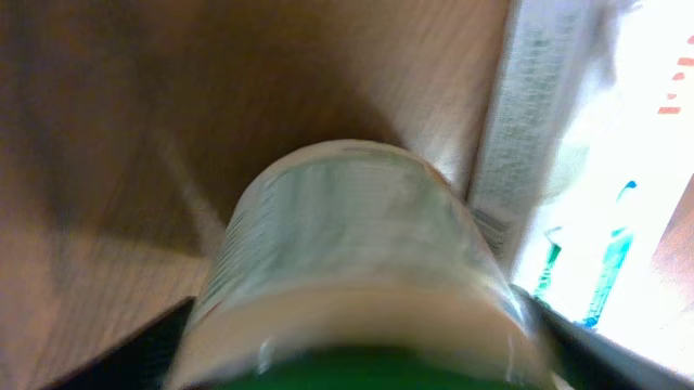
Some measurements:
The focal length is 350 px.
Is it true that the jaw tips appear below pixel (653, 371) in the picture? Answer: No
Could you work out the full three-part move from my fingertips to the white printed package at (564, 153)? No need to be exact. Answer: Right by 6 cm, up by 4 cm, forward by 2 cm
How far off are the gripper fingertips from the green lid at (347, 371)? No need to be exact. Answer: 4 cm
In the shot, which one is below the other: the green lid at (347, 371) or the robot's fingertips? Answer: The green lid at (347, 371)
